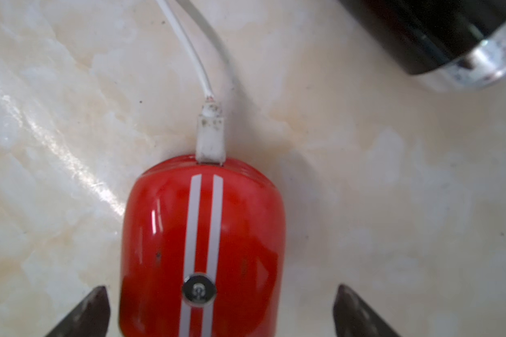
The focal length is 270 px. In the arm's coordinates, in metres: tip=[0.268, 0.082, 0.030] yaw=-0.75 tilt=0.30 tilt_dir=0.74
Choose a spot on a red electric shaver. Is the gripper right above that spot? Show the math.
Red electric shaver: pixel (202, 254)
Spot straight below the gripper: (222, 306)
Gap right in the image ≈ -0.006 m
Gap up in the image ≈ 0.026 m
Image right, in the arm's axes = (cos(yaw), sin(yaw)) = (cos(-0.75), sin(-0.75)) = (0.732, -0.682)
Image up, in the arm's axes = (-sin(yaw), cos(yaw)) = (0.682, 0.732)
Move = gap right * image right + gap up * image up = -0.006 * (0.732, -0.682) + 0.026 * (0.682, 0.732) = (0.013, 0.023) m
Goal = tip + move = (0.268, 0.082) + (0.013, 0.023) = (0.281, 0.105) m
Length of the move = sqrt(0.013^2 + 0.023^2) = 0.026 m
Lined up (within 0.02 m)? 0.026 >= 0.02, so no
